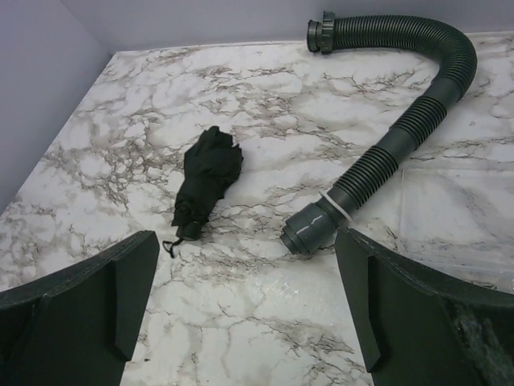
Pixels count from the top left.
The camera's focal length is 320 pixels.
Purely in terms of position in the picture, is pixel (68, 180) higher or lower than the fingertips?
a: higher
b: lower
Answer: a
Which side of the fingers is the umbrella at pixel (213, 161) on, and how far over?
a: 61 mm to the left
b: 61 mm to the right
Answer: a
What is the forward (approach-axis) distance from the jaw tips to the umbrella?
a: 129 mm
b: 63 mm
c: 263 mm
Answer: c
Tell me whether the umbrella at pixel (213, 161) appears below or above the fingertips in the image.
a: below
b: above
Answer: b
